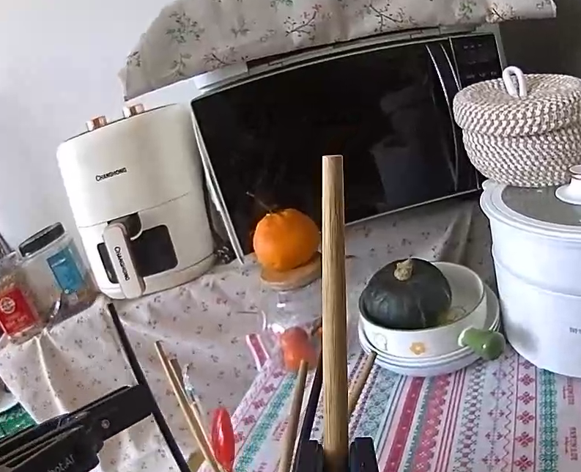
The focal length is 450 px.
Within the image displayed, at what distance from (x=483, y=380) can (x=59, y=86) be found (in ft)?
3.07

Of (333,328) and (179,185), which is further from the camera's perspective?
(179,185)

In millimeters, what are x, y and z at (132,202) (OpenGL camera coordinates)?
(-242, 59, -666)

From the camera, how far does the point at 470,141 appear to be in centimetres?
46.9

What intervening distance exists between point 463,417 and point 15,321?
737mm

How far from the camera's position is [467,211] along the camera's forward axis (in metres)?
0.69

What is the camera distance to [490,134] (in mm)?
425

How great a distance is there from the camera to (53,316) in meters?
0.72

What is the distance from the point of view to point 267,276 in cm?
54.9

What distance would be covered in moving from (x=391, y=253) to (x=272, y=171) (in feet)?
0.77

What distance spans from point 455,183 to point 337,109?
210 millimetres

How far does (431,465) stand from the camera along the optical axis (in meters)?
0.36

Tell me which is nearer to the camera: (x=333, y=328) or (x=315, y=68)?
(x=333, y=328)

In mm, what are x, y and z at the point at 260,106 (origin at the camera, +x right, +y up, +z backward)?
(-42, 174, -588)

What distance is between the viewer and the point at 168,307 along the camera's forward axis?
711mm

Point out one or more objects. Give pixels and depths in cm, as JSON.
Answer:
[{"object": "wooden chopstick", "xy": [332, 292], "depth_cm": 12.4}]

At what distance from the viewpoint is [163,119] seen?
2.211 feet

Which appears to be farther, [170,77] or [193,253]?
[193,253]
